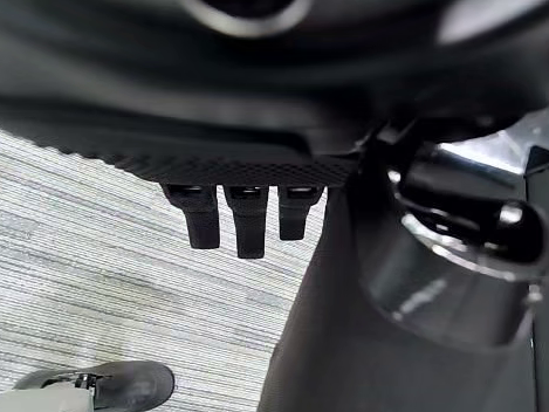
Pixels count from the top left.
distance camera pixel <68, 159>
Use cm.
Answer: 57.5
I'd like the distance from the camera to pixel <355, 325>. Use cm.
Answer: 7.4
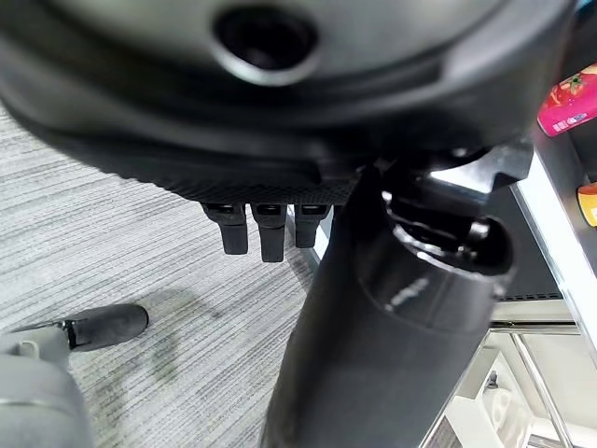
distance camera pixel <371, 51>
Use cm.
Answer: 4.6
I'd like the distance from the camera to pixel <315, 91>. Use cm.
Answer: 5.0
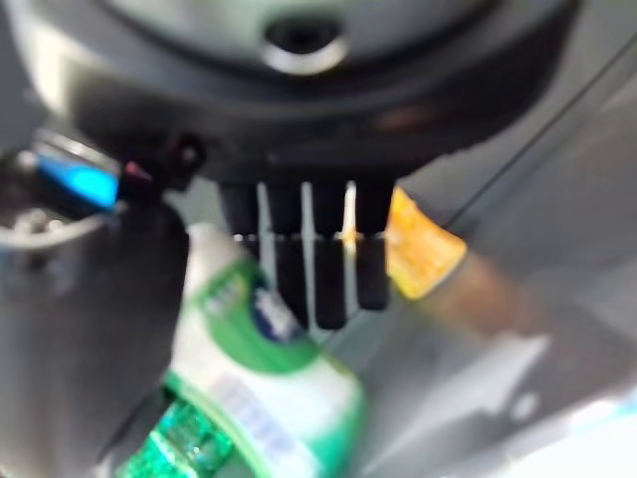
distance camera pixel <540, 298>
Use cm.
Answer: 7.9
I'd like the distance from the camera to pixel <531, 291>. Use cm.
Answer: 8.5
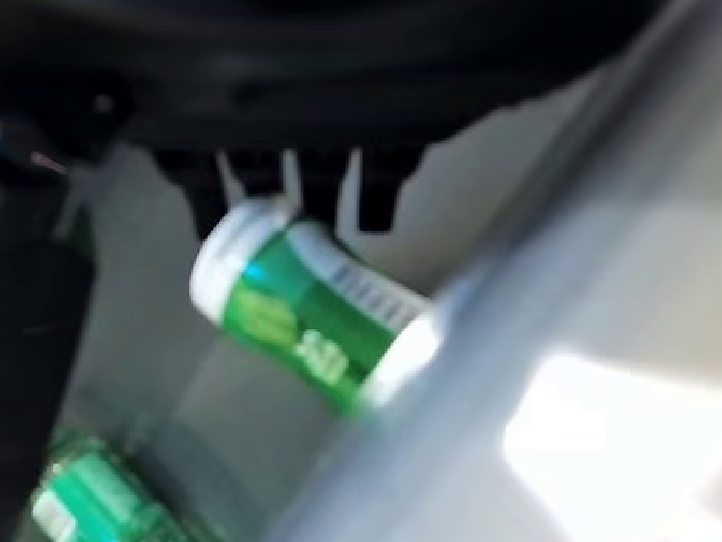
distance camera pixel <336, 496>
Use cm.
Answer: 7.4
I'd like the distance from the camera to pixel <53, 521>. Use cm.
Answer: 28.8
